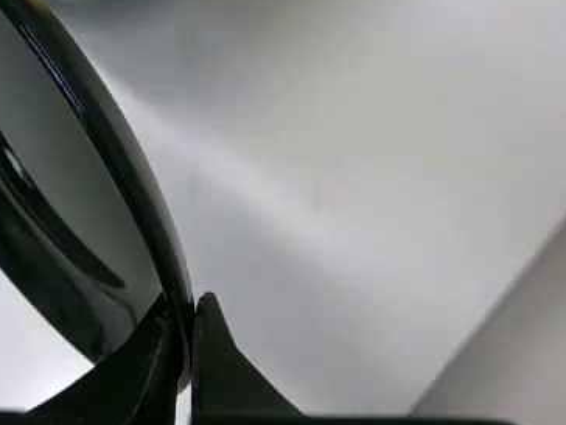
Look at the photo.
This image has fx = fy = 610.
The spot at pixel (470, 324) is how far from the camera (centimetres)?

45.9 centimetres

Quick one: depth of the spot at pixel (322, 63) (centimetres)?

42.3 centimetres

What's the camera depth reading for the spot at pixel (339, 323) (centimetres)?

44.2 centimetres

